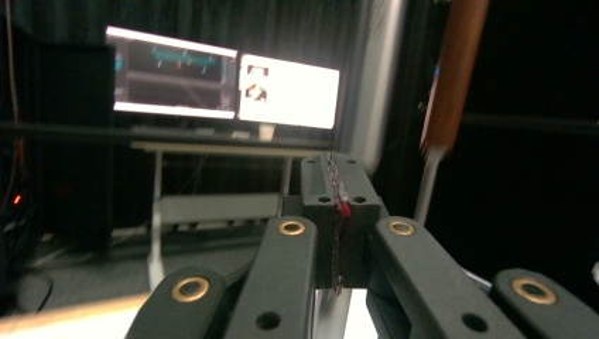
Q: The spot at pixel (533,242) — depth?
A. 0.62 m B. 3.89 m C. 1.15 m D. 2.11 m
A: C. 1.15 m
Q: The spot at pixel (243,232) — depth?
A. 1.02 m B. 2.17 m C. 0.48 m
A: B. 2.17 m
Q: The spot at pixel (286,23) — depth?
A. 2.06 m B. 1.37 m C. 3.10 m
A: A. 2.06 m
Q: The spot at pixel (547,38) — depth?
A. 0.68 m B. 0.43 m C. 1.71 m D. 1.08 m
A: D. 1.08 m
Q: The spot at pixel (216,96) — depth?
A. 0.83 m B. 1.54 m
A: B. 1.54 m
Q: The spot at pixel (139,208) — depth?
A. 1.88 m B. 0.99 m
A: A. 1.88 m
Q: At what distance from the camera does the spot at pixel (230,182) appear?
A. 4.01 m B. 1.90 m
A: B. 1.90 m
